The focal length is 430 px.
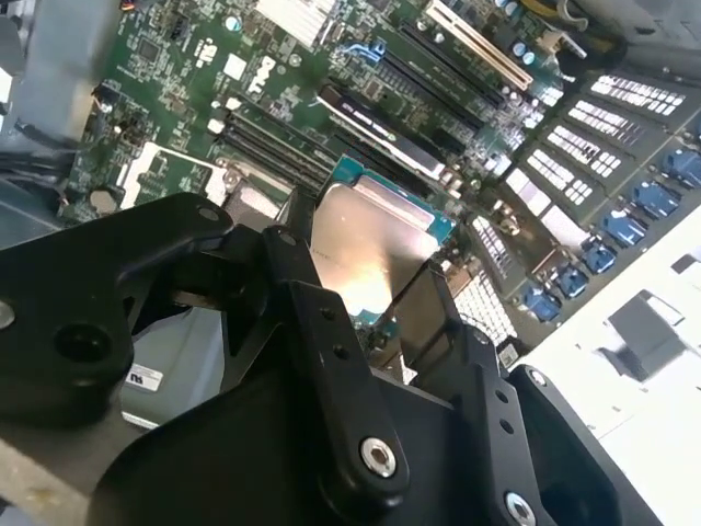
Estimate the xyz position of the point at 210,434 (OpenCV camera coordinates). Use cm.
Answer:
(-2.0, 2.5, 6.3)

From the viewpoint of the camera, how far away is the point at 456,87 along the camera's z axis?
0.306m

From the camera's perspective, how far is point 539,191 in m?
0.294

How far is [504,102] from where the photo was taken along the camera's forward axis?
311 millimetres

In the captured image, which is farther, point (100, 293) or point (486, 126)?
point (486, 126)

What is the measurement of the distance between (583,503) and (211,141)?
0.315 m

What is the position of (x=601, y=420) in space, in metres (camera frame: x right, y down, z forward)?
(0.316, 0.198, 0.537)

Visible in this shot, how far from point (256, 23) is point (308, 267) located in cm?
24.7

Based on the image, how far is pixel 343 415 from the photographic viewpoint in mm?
65

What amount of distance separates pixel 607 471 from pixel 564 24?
0.261 metres

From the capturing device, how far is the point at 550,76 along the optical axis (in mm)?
302

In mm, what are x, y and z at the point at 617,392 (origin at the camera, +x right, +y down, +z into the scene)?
(319, 156, 512)

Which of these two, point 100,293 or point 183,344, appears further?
point 183,344

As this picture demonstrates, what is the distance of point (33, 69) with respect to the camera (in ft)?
1.028

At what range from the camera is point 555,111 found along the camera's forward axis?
315mm

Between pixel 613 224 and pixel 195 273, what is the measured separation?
8.84 inches

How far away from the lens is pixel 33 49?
1.007ft

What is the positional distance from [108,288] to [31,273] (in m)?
0.011

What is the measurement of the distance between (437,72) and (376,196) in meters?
0.208

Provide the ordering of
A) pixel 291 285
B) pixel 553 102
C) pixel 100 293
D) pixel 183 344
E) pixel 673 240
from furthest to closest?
1. pixel 183 344
2. pixel 553 102
3. pixel 673 240
4. pixel 291 285
5. pixel 100 293

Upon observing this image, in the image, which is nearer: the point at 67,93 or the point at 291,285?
the point at 291,285

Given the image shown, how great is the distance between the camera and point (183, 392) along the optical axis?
30.5cm

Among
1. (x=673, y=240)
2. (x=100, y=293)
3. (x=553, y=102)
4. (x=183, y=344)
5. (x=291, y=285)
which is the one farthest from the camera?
(x=183, y=344)
